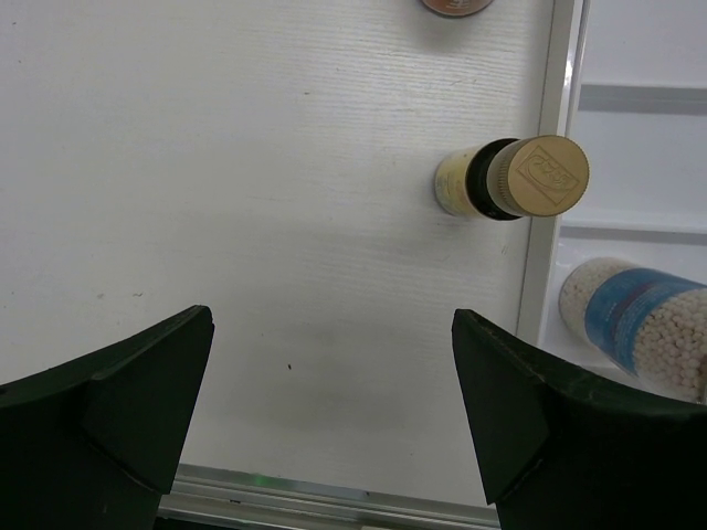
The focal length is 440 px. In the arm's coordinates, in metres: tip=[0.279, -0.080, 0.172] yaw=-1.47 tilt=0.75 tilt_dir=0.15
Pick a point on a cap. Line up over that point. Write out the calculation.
Cap: at (538, 176)
Going straight down, the gripper lands at: (350, 261)
Gap right in the image: about 0.070 m
Gap up in the image: about 0.048 m
Image right, in the arm's axes = (cos(yaw), sin(yaw)) = (cos(-1.47), sin(-1.47)) = (0.101, -0.995)
Image up, in the arm's axes = (-sin(yaw), cos(yaw)) = (0.995, 0.101)
Move = gap right * image right + gap up * image up = 0.070 * (0.101, -0.995) + 0.048 * (0.995, 0.101) = (0.055, -0.065) m
New position = tip + move = (0.279, -0.080) + (0.055, -0.065) = (0.334, -0.145) m
Length of the move = sqrt(0.055^2 + (-0.065)^2) = 0.085 m
Lined up already (within 0.02 m)? 0.085 >= 0.02, so no
